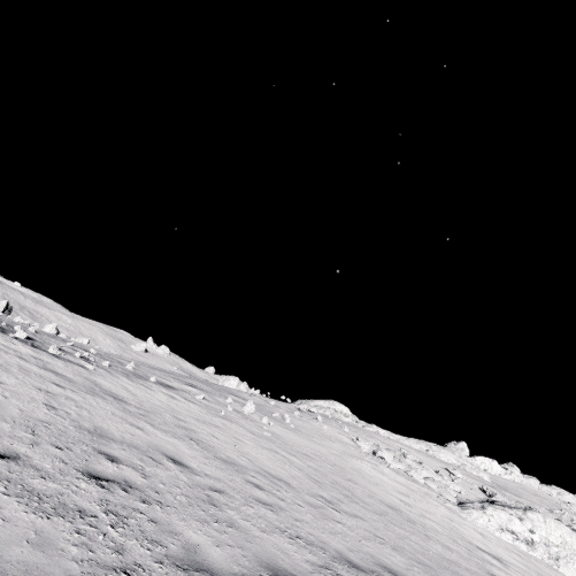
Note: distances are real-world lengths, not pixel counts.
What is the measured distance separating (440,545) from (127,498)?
12.2 m

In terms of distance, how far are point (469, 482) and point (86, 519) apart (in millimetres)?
31826

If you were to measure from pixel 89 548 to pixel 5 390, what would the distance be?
5.23 metres

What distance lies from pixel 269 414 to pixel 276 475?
35.3 feet

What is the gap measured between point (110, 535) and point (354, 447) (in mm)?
21022

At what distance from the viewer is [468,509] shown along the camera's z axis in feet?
65.3

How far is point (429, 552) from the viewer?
11.2 metres

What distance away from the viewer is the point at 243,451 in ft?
39.2

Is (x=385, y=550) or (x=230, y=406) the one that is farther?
(x=230, y=406)

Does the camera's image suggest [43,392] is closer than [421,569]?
Yes

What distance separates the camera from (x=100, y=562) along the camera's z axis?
3.59m

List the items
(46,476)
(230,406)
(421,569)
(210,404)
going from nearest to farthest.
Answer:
(46,476)
(421,569)
(210,404)
(230,406)

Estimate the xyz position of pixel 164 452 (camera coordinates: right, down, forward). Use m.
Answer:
(-2.92, 3.91, 8.26)

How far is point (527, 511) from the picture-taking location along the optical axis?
21.1m

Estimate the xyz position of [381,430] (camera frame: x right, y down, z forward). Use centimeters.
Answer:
(956, 1504, 3802)

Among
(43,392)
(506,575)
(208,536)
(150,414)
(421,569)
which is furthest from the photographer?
(506,575)

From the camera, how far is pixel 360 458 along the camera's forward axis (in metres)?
20.9

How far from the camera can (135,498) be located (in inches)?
212

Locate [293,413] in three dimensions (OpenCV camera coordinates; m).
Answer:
(0.32, 8.75, 24.83)

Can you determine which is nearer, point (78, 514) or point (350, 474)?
point (78, 514)

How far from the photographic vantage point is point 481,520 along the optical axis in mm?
19331

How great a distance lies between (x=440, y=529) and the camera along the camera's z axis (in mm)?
15007

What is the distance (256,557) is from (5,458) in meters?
3.96
